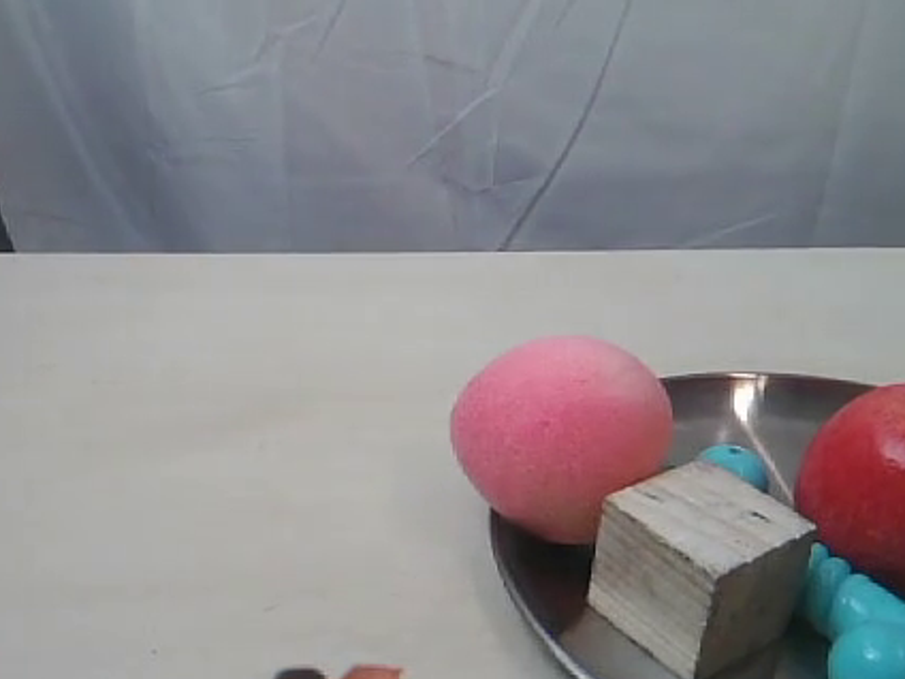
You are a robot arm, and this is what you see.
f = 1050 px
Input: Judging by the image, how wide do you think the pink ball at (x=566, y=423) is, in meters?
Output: about 0.074 m
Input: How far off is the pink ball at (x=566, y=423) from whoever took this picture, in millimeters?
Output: about 375 mm
